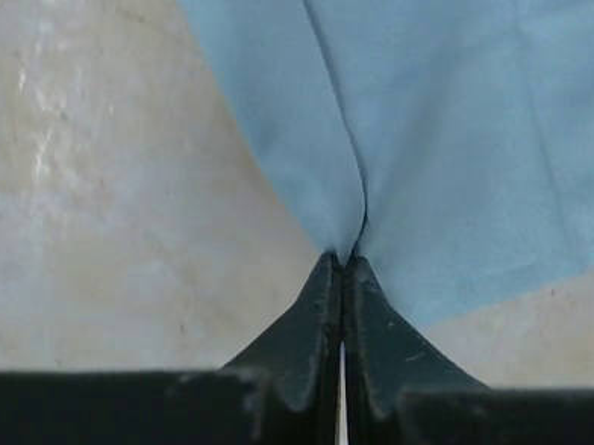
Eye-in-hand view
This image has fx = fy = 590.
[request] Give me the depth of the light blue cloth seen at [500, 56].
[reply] ~13.3 centimeters
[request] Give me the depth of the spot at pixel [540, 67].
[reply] ~13.3 centimeters
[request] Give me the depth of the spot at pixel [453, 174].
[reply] ~14.2 centimeters
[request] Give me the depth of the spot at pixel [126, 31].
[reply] ~13.5 centimeters
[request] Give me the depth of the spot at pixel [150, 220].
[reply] ~15.1 centimeters
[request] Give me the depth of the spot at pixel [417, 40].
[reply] ~13.3 centimeters
